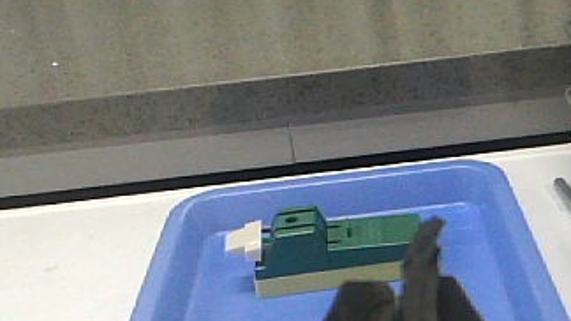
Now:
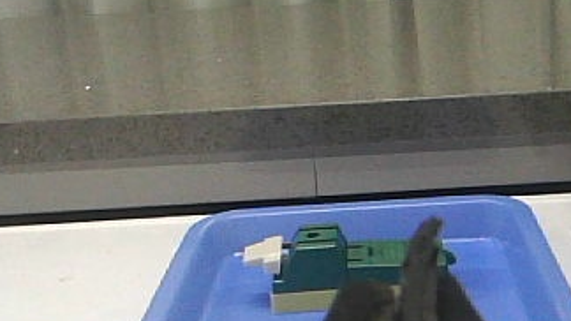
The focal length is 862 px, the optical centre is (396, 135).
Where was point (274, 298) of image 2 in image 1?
[257, 285]
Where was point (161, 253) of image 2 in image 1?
[144, 237]
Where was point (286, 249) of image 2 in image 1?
[266, 234]
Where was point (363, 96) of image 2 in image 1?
[334, 62]
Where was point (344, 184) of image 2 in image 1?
[321, 149]
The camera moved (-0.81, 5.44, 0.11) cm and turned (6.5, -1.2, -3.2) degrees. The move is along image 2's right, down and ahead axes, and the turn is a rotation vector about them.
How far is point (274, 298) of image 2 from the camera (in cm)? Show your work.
Match in image 1: (257, 285)
Lens distortion: small
With the camera's turn undone = (257, 285) rotated by (-6.5, 1.2, 3.2) degrees = (261, 380)
Shift in y = 380 - 298 = 82 px
Pixels from centre = 380 - 135 = 245 px
Depth = (focal length * move down - pixels from centre * move ahead) / shift = (862 * 5.44 - 245 * 0.11) / 82 = (4689.28 - 26.95) / 82 = 4662.33 / 82 = 56.9 cm
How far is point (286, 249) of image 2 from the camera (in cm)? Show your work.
Match in image 1: (266, 234)
Lens distortion: small
With the camera's turn undone = (266, 234) rotated by (-6.5, 1.2, 3.2) degrees = (274, 327)
Shift in y = 327 - 249 = 78 px
Pixels from centre = 327 - 135 = 192 px
Depth = (focal length * move down - pixels from centre * move ahead) / shift = (862 * 5.44 - 192 * 0.11) / 78 = (4689.28 - 21.12) / 78 = 4668.16 / 78 = 59.8 cm
